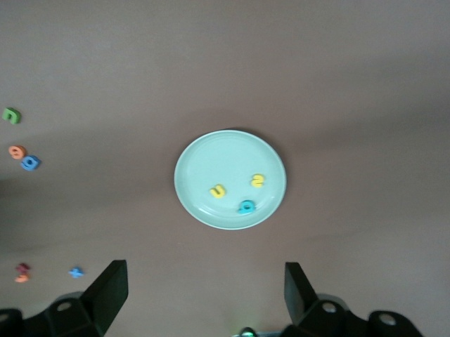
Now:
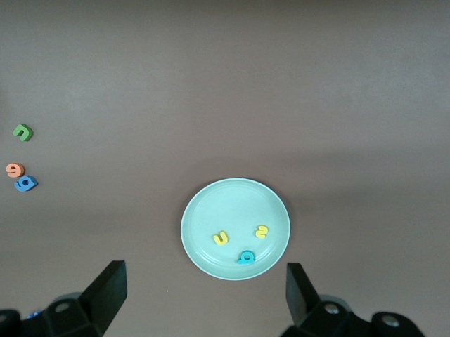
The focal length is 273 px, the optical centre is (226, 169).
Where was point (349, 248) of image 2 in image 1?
[353, 187]
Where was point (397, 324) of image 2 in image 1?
on the gripper
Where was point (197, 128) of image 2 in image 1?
[172, 83]
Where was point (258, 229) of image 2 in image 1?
[253, 178]
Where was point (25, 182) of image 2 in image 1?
[29, 161]
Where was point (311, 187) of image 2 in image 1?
[304, 128]
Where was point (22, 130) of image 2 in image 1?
[9, 113]
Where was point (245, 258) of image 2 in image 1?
[245, 207]
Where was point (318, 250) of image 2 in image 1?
[320, 192]
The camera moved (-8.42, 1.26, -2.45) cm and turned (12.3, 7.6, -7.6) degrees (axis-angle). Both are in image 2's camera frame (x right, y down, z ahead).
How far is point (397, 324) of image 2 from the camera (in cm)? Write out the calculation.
In image 1: it moves with the camera, so can't triangulate
Depth by eye ~ 9.3 cm
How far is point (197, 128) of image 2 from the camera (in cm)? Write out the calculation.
In image 1: (172, 83)
Lens distortion: small
Without the rotation = (172, 83) rotated by (-12.3, -7.6, 7.6) degrees = (145, 134)
Shift in x = 145 - 197 = -52 px
Pixels from centre = 145 - 226 = -81 px
Depth = (focal length * move right - pixels from centre * move ahead) / shift = (273 * (-8.42) - (-81) * (-2.45)) / (-52) = (-2298.66 - 198.45) / (-52) = -2497.11 / (-52) = 48.0 cm
